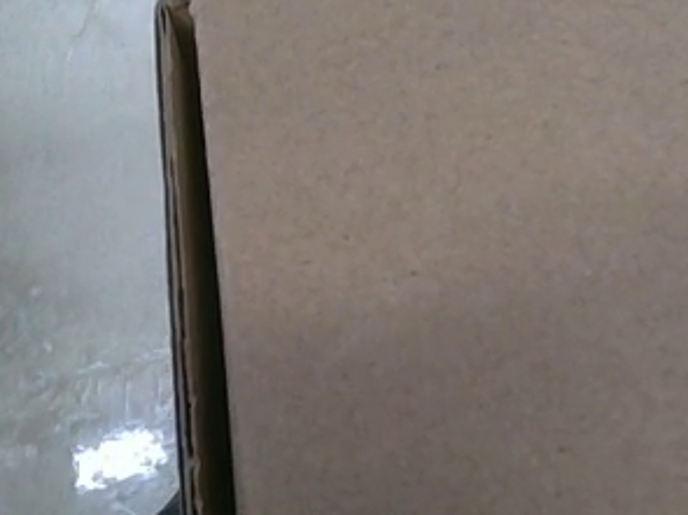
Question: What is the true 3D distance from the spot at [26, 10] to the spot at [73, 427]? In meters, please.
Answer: 0.126m

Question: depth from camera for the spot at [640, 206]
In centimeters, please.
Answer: 8.1cm

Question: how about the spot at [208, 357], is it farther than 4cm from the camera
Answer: Yes

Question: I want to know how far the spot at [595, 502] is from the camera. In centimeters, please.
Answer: 7.0cm

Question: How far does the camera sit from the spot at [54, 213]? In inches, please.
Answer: 10.2in

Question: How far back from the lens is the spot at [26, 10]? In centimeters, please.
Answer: 27.4cm

